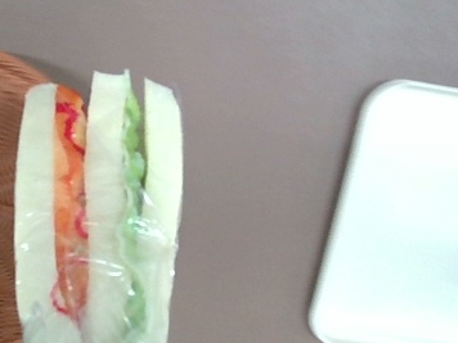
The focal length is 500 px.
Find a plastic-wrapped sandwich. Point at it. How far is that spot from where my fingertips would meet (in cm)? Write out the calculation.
Where the fingertips would meet: pixel (129, 334), depth: about 16.3 cm
Plastic-wrapped sandwich: pixel (99, 181), depth: about 11.6 cm
Forward = object depth - fingertip depth = 11.6 - 16.3 = -4.7 cm
Right of the fingertips: about -0.4 cm
Down from the fingertips: about -5.1 cm
Total distance = sqrt(forward^2 + right^2 + down^2) = sqrt((-4.7)^2 + (-0.4)^2 + (-5.1)^2) = 6.9 cm
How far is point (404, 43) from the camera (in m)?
0.429
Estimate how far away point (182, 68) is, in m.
0.444
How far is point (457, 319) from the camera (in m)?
0.489
